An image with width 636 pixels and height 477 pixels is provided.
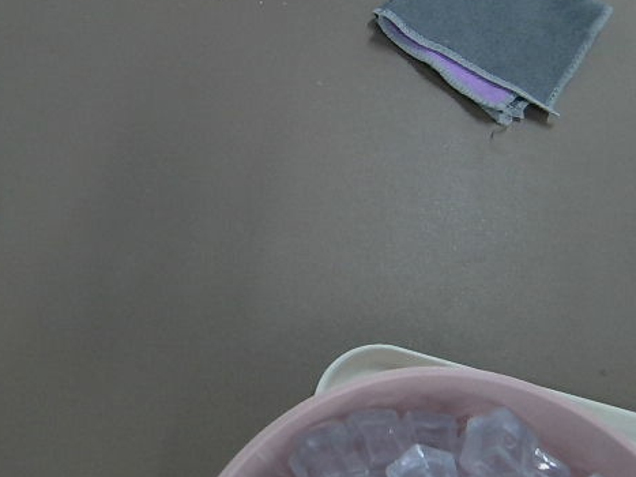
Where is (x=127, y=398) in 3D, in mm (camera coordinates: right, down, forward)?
(-97, 82, 318)

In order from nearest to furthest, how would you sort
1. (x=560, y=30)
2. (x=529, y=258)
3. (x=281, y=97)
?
(x=529, y=258)
(x=281, y=97)
(x=560, y=30)

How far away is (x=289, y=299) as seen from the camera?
0.35 m

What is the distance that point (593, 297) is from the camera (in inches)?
14.32

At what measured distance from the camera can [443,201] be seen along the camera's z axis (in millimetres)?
384

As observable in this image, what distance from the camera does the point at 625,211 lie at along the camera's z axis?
1.283 feet

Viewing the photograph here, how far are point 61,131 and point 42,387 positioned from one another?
157 mm

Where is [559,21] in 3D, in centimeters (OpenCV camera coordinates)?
(16.6, -15.0, 44.2)

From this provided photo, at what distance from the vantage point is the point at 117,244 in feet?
1.16

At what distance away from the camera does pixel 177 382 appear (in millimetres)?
323

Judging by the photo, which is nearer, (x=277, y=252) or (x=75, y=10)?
(x=277, y=252)

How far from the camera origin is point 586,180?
1.308 ft

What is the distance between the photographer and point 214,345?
334mm

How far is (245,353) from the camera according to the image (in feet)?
1.09

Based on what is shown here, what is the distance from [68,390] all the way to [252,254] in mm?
120

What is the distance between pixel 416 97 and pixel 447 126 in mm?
29

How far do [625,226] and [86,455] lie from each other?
33.2 centimetres

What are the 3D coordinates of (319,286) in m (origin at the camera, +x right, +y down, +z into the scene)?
(0.001, 0.027, 0.353)

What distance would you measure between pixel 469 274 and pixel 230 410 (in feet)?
0.51

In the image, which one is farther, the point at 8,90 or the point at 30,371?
the point at 8,90

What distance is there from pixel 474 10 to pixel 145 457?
1.169 feet

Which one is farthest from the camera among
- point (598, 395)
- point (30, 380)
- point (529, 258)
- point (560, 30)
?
point (560, 30)

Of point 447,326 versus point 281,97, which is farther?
point 281,97
